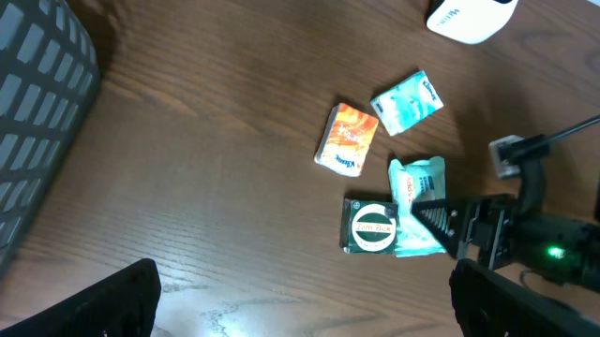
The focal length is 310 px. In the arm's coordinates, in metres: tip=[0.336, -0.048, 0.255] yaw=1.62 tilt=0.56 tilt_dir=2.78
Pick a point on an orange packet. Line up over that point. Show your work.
Orange packet: pixel (351, 129)
Where the gripper would land: (245, 210)
Gap right in the image: about 0.116 m
Gap up in the image: about 0.094 m
Image right, in the arm's axes = (cos(yaw), sin(yaw)) = (cos(1.62), sin(1.62)) = (-0.049, 0.999)
Image up, in the arm's axes = (-sin(yaw), cos(yaw)) = (-0.999, -0.049)
Move = gap right * image right + gap up * image up = 0.116 * (-0.049, 0.999) + 0.094 * (-0.999, -0.049) = (-0.100, 0.111) m
Goal = tip + move = (0.336, -0.048) + (-0.100, 0.111) = (0.236, 0.063) m
Length of the move = sqrt((-0.100)^2 + 0.111^2) = 0.149 m
Lined up to begin with (within 0.02 m)? 0.149 >= 0.02, so no
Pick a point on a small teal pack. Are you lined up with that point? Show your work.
Small teal pack: pixel (409, 102)
Where the gripper would land: (245, 210)
Gap right in the image: about 0.190 m
Gap up in the image: about 0.132 m
Image right, in the arm's axes = (cos(yaw), sin(yaw)) = (cos(1.62), sin(1.62)) = (-0.049, 0.999)
Image up, in the arm's axes = (-sin(yaw), cos(yaw)) = (-0.999, -0.049)
Move = gap right * image right + gap up * image up = 0.190 * (-0.049, 0.999) + 0.132 * (-0.999, -0.049) = (-0.141, 0.183) m
Goal = tip + move = (0.336, -0.048) + (-0.141, 0.183) = (0.195, 0.135) m
Length of the move = sqrt((-0.141)^2 + 0.183^2) = 0.231 m
Lined up (within 0.02 m)? 0.231 >= 0.02, so no
